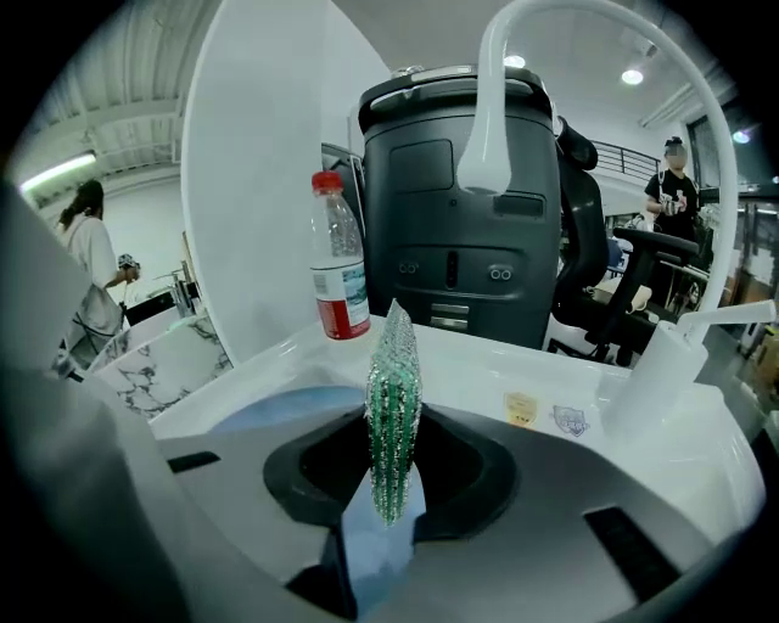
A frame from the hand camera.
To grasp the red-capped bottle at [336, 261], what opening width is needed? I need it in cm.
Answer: 5.6 centimeters
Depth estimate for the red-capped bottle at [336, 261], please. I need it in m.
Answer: 0.186 meters
